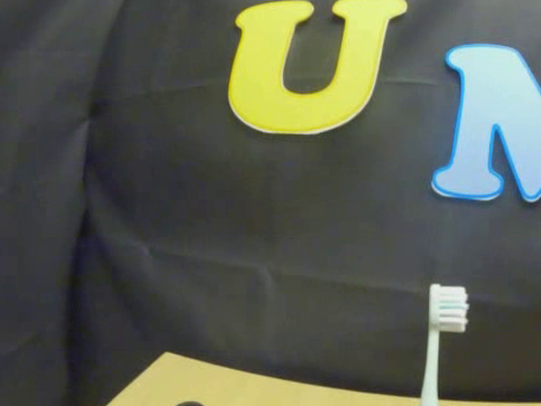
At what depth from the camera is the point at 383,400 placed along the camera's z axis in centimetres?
60.1

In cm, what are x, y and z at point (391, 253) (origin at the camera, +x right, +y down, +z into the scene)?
(23.0, 10.8, 68.2)

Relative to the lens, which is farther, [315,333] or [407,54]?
[315,333]

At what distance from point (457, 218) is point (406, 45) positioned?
15.80 inches

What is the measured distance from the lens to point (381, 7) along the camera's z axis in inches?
26.11

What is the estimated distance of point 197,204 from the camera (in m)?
0.84

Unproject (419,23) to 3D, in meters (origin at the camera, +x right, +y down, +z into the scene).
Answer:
(0.244, -0.416, 0.634)

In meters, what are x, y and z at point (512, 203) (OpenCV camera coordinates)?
(0.431, -0.010, 0.579)

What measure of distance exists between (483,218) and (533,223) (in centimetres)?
9.8

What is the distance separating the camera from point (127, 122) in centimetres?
92.4

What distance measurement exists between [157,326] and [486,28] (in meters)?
1.08

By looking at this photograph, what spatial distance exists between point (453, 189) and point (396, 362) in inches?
17.01

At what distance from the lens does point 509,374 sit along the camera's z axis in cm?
58.5

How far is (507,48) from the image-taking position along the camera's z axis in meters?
0.56

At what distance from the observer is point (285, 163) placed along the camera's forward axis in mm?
752

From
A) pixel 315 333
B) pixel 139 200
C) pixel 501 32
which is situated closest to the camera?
pixel 501 32

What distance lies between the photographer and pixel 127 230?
0.94 meters

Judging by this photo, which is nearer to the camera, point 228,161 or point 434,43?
point 434,43

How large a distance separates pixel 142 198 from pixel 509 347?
923 millimetres

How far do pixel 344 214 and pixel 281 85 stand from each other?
329 millimetres

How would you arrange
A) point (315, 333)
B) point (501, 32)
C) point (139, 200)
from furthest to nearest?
point (139, 200) > point (315, 333) > point (501, 32)

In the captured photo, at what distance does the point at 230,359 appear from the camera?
2.817 ft

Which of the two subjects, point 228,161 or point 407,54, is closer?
point 407,54
